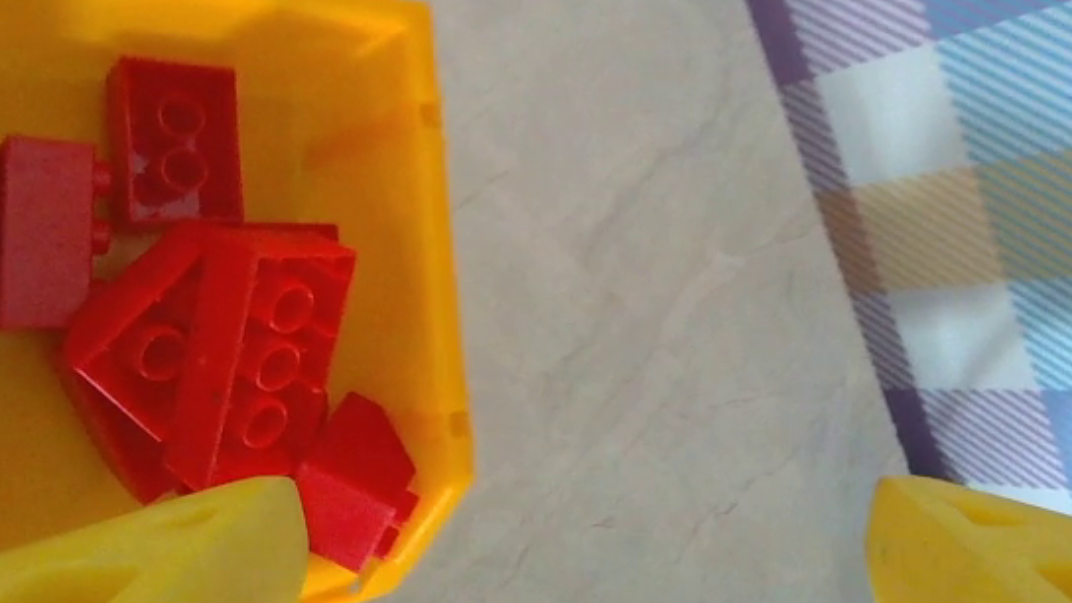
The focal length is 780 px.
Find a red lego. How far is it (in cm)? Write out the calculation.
Location: (46, 233)
Edge pixels: (46, 140), (46, 328)
Size in the image = 328 - 140 = 188 px
Physical size ≈ 4.8 cm
Distance = focal length × physical size / size in the image = 780 × 4.8 / 188 = 19.9 cm
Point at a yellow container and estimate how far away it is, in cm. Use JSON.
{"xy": [335, 66], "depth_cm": 24.9}
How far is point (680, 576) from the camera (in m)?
0.383
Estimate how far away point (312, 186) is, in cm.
26.9
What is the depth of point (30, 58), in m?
0.214
